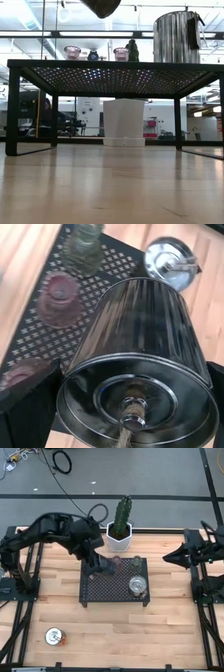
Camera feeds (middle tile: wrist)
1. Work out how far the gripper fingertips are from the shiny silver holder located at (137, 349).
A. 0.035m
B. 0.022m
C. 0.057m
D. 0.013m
A
